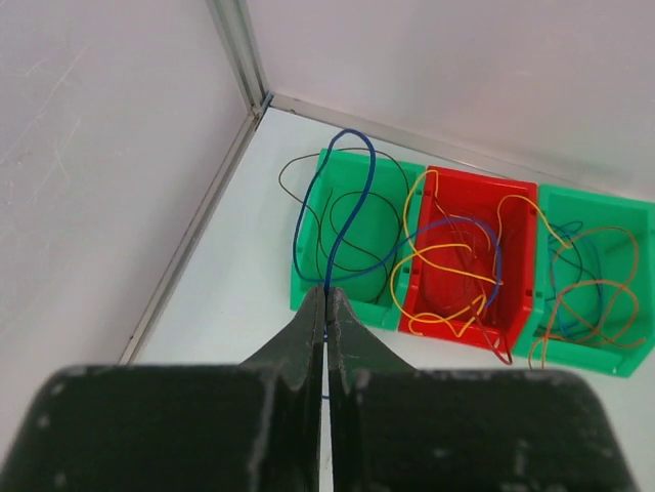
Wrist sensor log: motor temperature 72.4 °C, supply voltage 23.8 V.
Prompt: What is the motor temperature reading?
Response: 72.4 °C

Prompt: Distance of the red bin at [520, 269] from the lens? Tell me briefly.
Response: The depth at the red bin at [520, 269] is 40.8 cm.

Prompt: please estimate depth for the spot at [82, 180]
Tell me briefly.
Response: The depth at the spot at [82, 180] is 35.5 cm.

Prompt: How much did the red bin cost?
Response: The photo can't tell me what the red bin cost.

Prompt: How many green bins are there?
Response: There are two green bins.

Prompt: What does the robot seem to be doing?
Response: It seems to be picking up cables and sorting them into bins.

